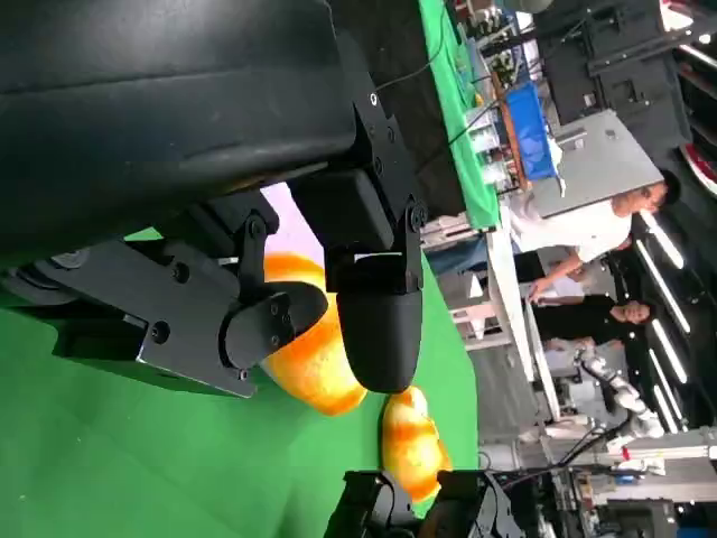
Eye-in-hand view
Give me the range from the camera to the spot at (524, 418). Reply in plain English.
It's 2.7 m away.
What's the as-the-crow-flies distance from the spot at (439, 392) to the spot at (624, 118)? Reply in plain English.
Close to 2.1 m.
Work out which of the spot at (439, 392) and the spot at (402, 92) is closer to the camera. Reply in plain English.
It's the spot at (439, 392).
